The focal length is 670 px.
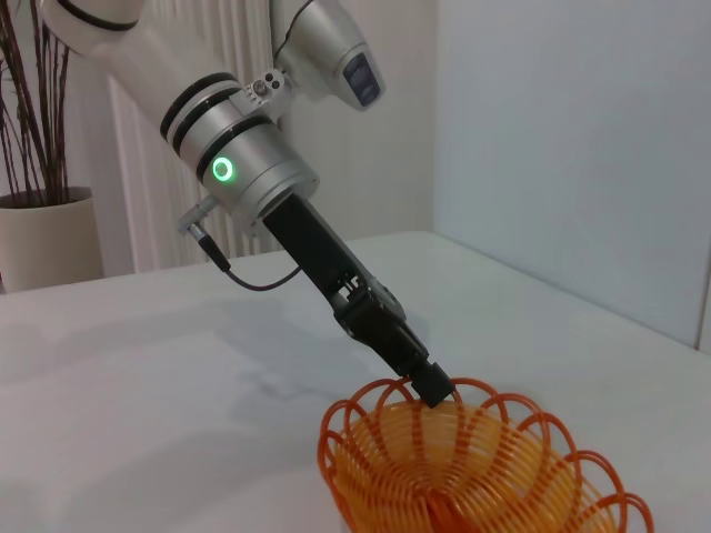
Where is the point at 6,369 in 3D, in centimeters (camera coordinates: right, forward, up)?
(-28.8, 54.8, -8.2)

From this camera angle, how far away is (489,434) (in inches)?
15.01

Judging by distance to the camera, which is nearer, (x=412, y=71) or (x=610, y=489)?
(x=610, y=489)

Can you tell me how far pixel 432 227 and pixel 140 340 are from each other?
45.6cm

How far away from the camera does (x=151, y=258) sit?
6.793 ft

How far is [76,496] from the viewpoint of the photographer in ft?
1.276

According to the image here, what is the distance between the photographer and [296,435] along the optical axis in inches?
17.24

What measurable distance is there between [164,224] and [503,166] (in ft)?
4.980

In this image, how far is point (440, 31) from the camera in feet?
2.754

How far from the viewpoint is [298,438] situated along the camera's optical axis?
17.12 inches

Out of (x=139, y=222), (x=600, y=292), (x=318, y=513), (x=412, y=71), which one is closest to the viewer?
(x=318, y=513)

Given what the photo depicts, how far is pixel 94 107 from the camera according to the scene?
77.74 inches

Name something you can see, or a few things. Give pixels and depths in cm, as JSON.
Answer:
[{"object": "potted plant", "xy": [40, 223], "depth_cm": 220.8}, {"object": "basket", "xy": [390, 439], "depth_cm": 38.2}]

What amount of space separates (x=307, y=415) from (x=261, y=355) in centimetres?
10.5

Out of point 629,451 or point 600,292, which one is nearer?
point 629,451

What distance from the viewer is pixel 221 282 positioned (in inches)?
28.46

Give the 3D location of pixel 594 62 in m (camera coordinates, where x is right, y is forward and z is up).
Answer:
(0.208, 0.609, 0.185)

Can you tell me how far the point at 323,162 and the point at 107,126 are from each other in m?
0.665
